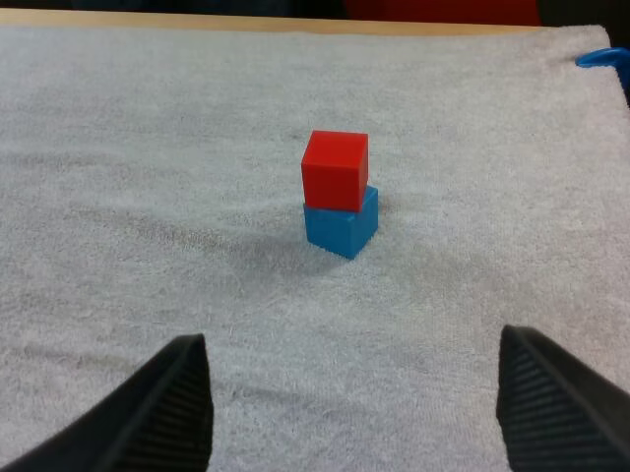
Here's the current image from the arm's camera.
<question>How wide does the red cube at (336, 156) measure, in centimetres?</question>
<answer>4.6 cm</answer>
